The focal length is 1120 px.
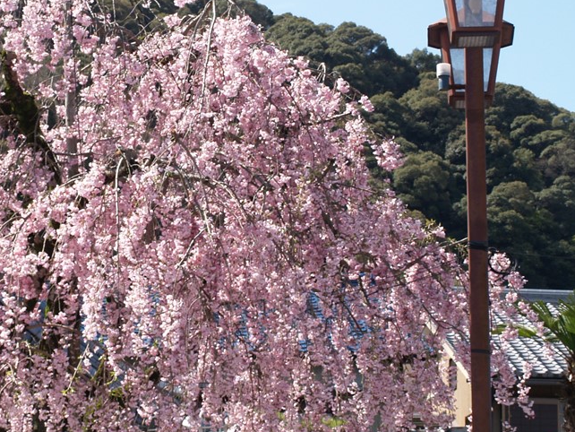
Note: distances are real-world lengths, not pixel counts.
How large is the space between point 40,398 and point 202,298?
1.25 m

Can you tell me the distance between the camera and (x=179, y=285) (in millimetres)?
7028

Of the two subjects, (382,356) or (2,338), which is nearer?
(2,338)

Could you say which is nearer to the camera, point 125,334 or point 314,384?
point 125,334

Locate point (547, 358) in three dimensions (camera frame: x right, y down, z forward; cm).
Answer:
(513, 282, 2252)

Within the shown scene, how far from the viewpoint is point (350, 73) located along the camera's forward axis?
3652cm

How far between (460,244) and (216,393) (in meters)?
2.68

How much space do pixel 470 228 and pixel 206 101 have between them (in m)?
2.19

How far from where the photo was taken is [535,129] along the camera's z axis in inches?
1761

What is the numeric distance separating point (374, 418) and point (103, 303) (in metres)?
2.89

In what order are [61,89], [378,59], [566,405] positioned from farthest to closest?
[378,59]
[566,405]
[61,89]

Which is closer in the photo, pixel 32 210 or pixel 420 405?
pixel 32 210

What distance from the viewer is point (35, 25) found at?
8.07 metres

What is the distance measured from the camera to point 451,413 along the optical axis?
9.23 m

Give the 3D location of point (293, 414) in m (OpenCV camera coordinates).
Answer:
(0.04, 1.49, 8.40)

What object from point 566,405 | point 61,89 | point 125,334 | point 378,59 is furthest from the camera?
point 378,59

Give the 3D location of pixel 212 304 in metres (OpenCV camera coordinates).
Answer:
(-0.49, 0.58, 7.29)

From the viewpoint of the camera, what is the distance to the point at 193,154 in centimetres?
774

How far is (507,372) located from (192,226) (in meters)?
3.12

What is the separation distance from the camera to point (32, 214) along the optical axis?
7397mm

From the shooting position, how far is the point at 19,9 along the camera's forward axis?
9.17 metres

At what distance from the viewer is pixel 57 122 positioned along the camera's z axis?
30.0 ft

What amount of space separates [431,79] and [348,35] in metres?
4.04
